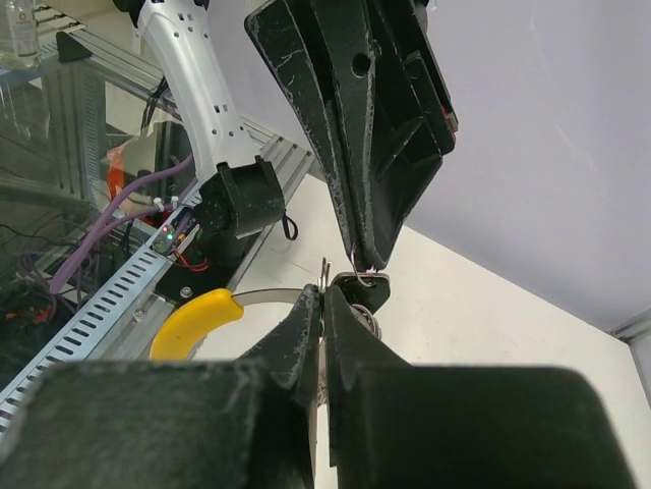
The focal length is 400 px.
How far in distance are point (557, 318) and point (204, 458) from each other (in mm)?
829

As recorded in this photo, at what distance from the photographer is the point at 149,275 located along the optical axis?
1.544 feet

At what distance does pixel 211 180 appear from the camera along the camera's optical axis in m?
0.418

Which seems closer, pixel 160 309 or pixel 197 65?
pixel 197 65

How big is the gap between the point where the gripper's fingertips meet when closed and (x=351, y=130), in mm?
66

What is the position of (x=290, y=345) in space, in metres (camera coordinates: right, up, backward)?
(-0.008, -0.022, -0.088)

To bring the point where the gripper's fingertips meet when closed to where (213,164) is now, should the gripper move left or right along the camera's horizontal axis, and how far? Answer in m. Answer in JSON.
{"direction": "left", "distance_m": 0.118}

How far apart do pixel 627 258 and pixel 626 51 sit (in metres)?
0.366

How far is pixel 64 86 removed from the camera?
0.697 meters

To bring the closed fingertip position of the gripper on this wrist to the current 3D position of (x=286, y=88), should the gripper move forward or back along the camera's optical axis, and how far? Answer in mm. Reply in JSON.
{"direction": "forward", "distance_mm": 26}

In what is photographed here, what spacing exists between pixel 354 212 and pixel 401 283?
48.5 centimetres

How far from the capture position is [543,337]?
67.4cm

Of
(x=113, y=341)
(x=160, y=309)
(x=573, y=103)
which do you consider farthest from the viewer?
(x=573, y=103)

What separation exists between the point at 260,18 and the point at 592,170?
2.098 feet

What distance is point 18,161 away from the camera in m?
0.702

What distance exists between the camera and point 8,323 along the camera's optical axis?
570 mm

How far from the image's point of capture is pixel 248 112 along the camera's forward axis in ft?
2.414

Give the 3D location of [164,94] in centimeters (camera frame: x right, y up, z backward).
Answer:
(-29.1, 27.3, -70.2)

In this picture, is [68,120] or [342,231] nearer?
[342,231]

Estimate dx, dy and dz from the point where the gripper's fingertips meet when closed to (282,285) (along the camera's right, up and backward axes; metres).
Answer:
(-0.059, -0.034, -0.387)

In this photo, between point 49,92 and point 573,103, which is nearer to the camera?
point 573,103

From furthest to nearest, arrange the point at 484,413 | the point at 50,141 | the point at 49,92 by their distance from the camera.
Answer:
the point at 50,141, the point at 49,92, the point at 484,413

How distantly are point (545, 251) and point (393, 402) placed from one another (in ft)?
2.691

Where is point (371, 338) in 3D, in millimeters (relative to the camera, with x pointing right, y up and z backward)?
(11, -22, -93)

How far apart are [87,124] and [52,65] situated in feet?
0.513

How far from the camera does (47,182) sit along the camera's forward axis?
801 mm

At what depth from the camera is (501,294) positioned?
706 millimetres
